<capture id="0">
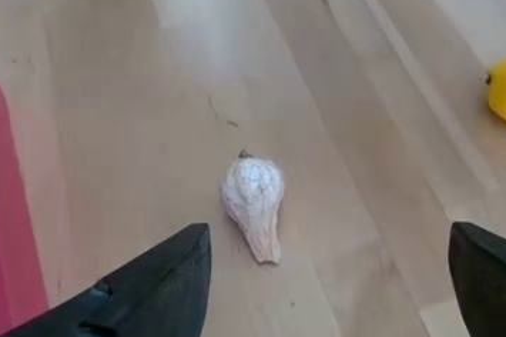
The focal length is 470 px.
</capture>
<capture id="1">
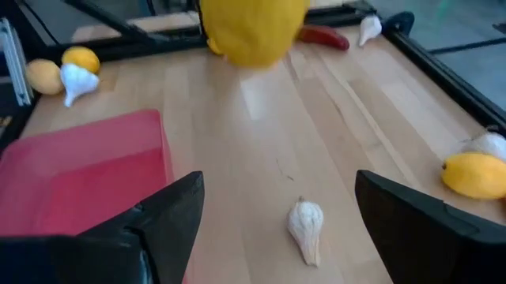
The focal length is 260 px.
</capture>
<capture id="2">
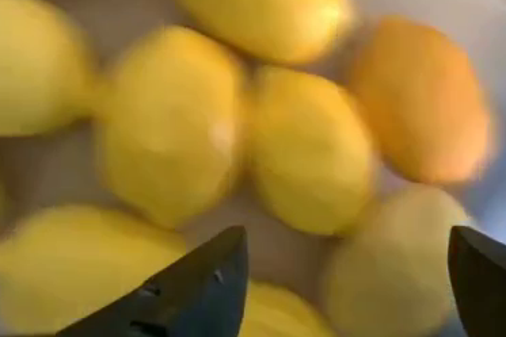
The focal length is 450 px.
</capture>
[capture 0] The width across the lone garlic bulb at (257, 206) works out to 34 millimetres.
